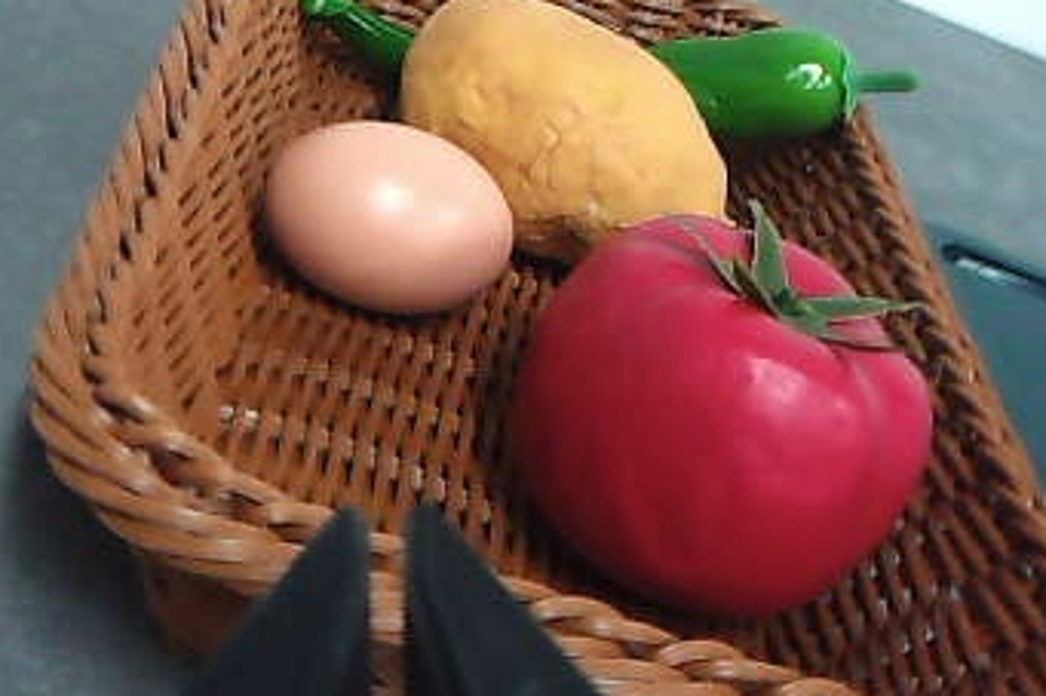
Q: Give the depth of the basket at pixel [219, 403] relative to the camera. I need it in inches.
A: around 11.3 in
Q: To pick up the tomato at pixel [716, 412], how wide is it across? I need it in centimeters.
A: around 7.7 cm
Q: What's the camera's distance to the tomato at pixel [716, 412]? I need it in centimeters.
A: around 24.8 cm
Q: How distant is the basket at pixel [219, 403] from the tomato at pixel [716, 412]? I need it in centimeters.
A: around 10.2 cm
